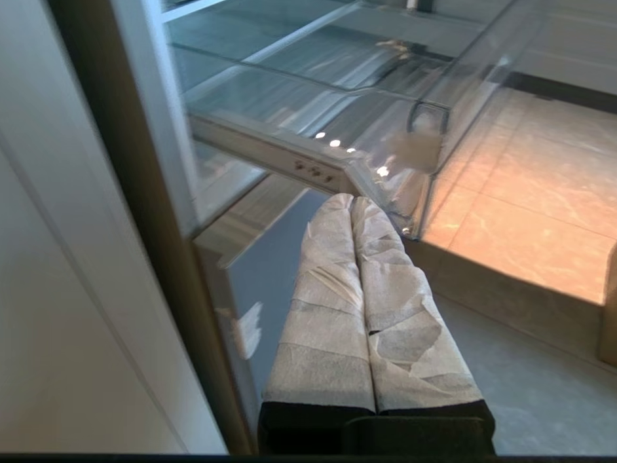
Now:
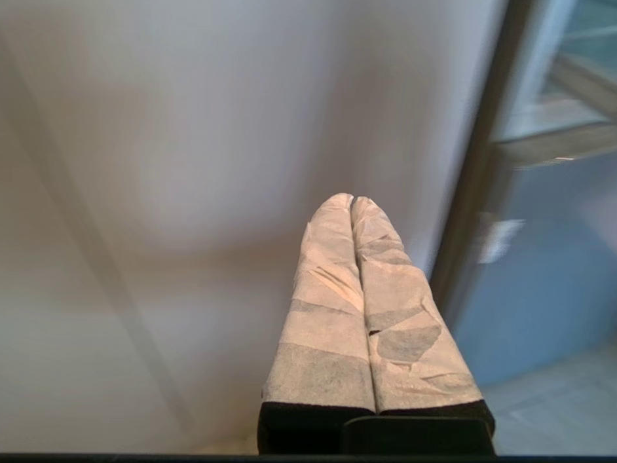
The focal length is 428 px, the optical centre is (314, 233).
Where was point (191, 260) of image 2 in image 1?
out of view
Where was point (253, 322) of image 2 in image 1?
out of view
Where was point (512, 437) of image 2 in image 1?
out of view
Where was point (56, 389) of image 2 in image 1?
out of view
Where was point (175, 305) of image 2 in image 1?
out of view
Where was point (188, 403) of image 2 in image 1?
out of view
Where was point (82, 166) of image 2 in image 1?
out of view
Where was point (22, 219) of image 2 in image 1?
out of view
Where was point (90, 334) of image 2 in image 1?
out of view
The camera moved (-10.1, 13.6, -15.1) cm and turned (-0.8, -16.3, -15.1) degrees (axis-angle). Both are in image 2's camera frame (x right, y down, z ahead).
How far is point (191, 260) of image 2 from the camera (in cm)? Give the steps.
In image 1: out of view, so can't triangulate
Depth ≈ 57.9 cm
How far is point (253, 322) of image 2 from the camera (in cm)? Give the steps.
In image 1: out of view, so can't triangulate
Depth ≈ 73.4 cm
